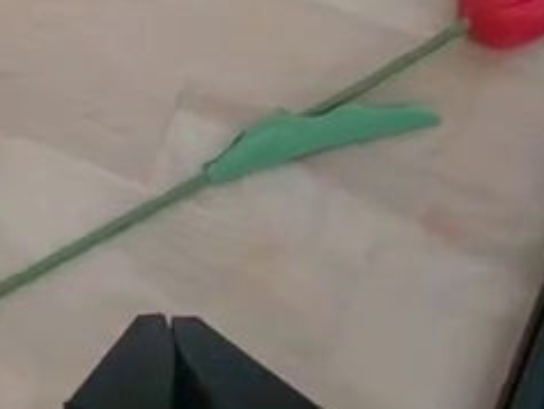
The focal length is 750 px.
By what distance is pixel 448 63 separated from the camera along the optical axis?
0.320 metres

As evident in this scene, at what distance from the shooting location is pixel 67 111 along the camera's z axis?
0.309 meters

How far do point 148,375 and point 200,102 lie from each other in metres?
0.240

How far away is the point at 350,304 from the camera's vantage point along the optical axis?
0.309 meters

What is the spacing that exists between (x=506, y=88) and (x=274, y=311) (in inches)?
4.98

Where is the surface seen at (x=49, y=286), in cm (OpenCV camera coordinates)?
(-9.3, 3.4, 30.1)

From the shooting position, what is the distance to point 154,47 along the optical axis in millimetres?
314

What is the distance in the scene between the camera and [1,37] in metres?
0.311

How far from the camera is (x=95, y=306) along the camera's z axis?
30.2 cm

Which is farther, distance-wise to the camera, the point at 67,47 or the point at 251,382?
the point at 67,47

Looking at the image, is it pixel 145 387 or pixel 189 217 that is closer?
pixel 145 387

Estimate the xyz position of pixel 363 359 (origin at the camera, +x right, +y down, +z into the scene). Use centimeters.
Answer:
(3.4, 6.1, 30.6)

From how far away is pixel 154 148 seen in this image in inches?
12.20

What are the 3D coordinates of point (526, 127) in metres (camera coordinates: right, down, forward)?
(0.096, -0.030, 0.319)

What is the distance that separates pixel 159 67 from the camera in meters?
0.314

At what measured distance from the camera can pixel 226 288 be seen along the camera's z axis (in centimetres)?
30.6

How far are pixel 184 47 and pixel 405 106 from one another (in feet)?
0.302

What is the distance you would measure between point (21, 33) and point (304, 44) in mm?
121

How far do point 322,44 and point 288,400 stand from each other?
0.255 metres

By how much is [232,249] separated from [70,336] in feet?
0.251

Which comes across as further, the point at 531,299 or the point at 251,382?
the point at 531,299
